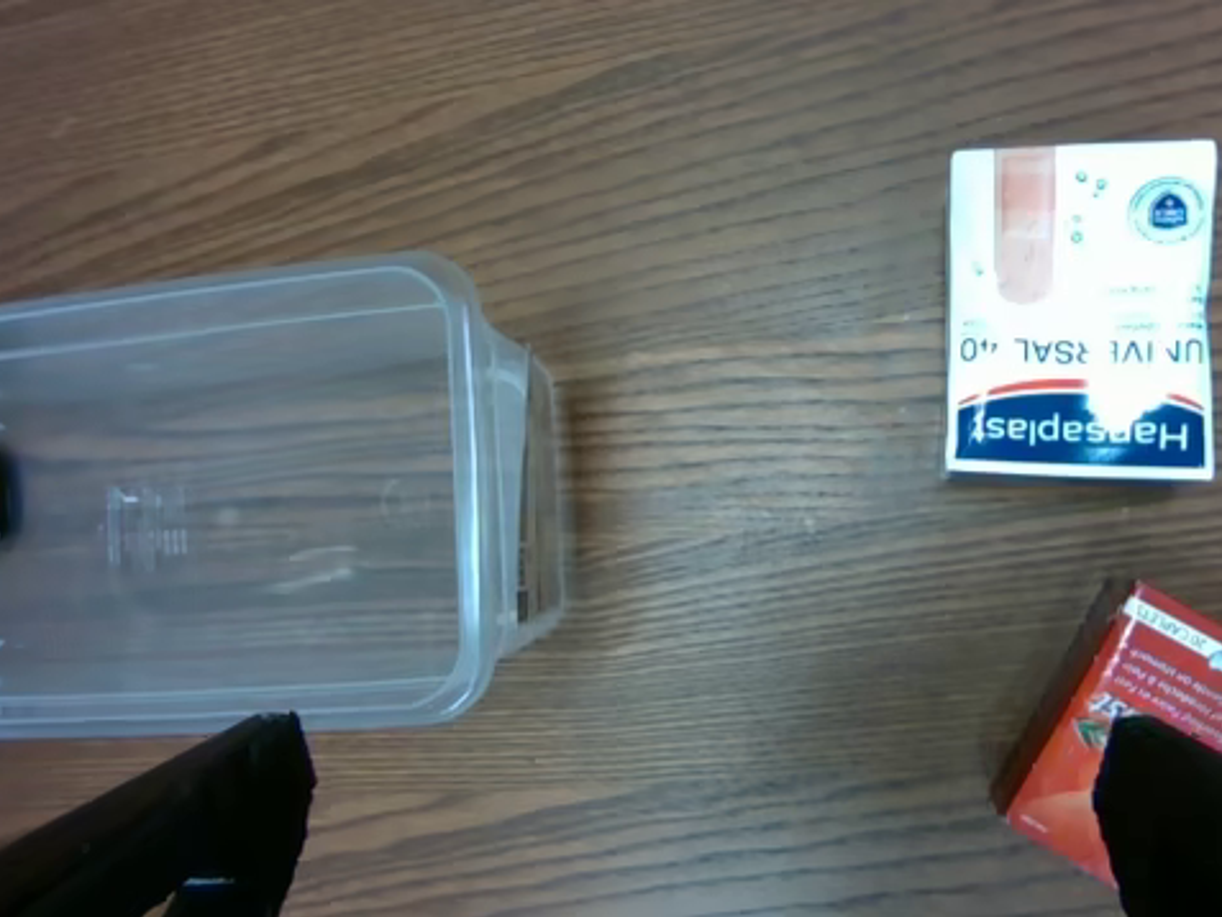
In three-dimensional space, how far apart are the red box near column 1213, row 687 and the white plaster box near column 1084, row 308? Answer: 12.1 cm.
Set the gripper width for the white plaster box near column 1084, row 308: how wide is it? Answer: 7.6 cm.
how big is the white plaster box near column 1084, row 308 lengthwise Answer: 10.7 cm.
